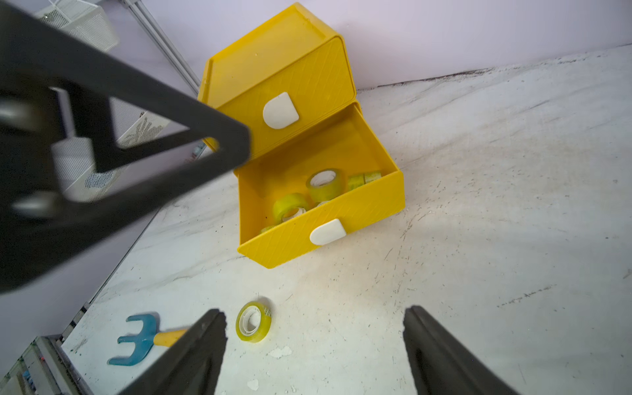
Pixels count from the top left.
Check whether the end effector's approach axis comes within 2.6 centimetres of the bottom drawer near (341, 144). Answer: No.
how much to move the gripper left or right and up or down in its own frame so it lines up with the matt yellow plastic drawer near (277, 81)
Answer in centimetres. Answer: 4.0 centimetres to the left; 8.1 centimetres up.
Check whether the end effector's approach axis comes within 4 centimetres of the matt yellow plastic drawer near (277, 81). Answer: No.
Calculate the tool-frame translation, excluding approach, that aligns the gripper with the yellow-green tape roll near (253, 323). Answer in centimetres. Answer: 8.9 centimetres to the left; 22.1 centimetres down.
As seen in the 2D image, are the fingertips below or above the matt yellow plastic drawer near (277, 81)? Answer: Below.
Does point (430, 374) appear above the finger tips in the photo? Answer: No.
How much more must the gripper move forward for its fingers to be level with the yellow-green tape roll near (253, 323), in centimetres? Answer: Approximately 15.1 centimetres.
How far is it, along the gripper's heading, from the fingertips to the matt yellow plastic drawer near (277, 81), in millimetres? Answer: Approximately 203 millimetres.
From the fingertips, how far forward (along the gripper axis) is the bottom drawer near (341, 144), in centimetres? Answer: Approximately 27.7 centimetres.
